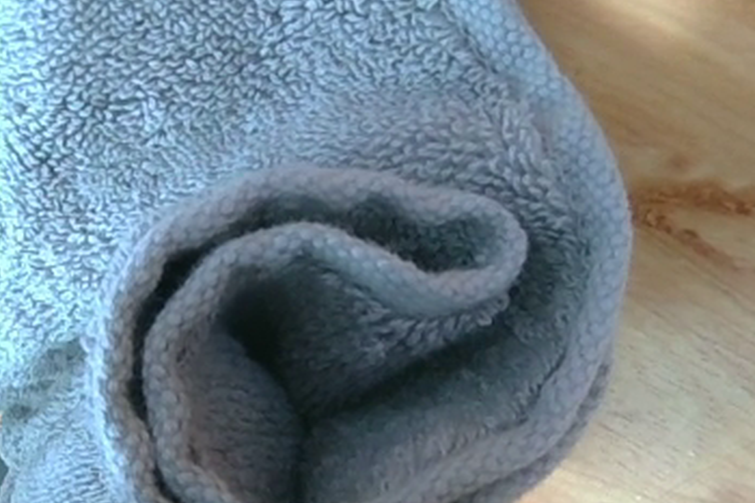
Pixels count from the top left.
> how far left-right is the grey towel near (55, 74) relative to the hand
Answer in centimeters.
left: 3.4 centimeters
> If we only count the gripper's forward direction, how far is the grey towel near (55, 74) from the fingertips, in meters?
0.023 meters
